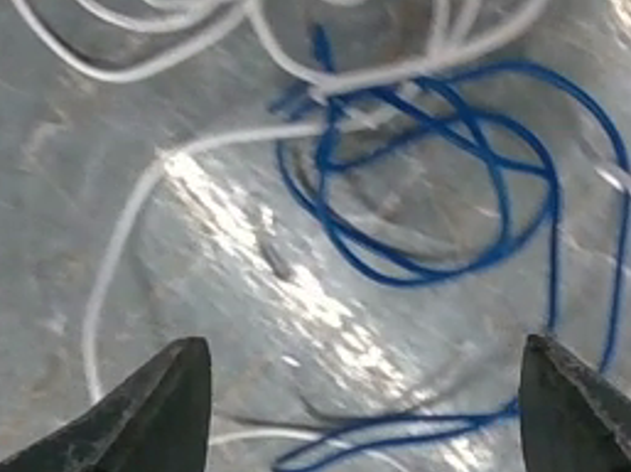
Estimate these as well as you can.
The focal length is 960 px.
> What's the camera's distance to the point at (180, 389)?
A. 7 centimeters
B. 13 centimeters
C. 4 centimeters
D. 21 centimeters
B. 13 centimeters
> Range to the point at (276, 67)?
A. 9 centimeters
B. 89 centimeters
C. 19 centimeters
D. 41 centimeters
C. 19 centimeters
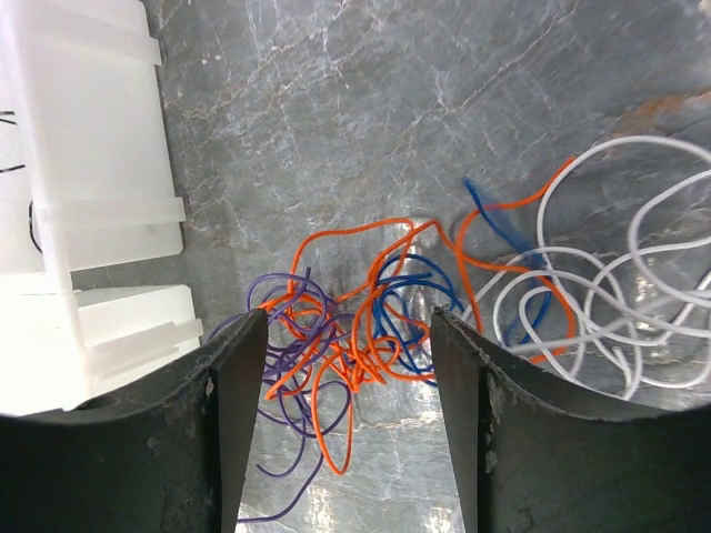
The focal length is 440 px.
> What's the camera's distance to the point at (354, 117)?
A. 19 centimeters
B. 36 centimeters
A. 19 centimeters
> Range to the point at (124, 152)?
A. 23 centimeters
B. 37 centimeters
A. 23 centimeters
